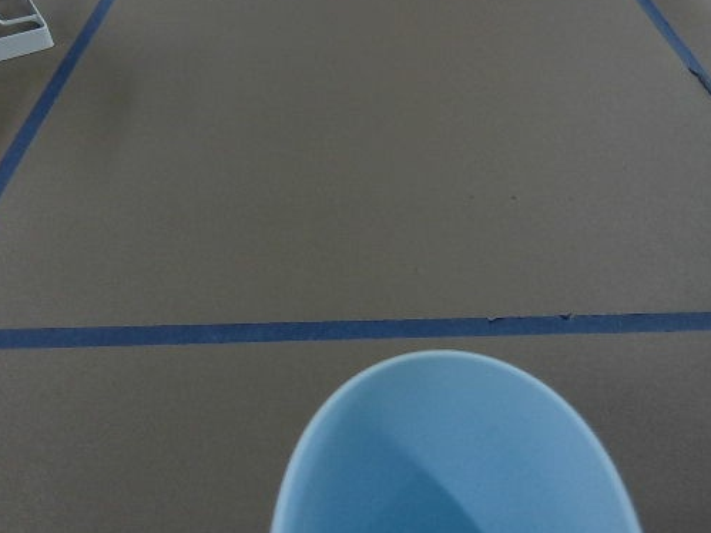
The range from the camera to the spot at (220, 302) is 285 millimeters.
Weighing the spot at (546, 452) against the spot at (232, 499) for camera distance, the nearer is the spot at (546, 452).
The depth of the cup near (458, 469) is 166 millimeters.
Of the spot at (147, 418) and the spot at (362, 510), the one with the larger depth is the spot at (147, 418).
The distance of the cup near (458, 469) from the spot at (362, 510) is about 26 millimeters.
The camera's distance to the spot at (7, 218) comes out to 323 millimeters.
The distance from the camera to the spot at (24, 432) is 245 millimeters.
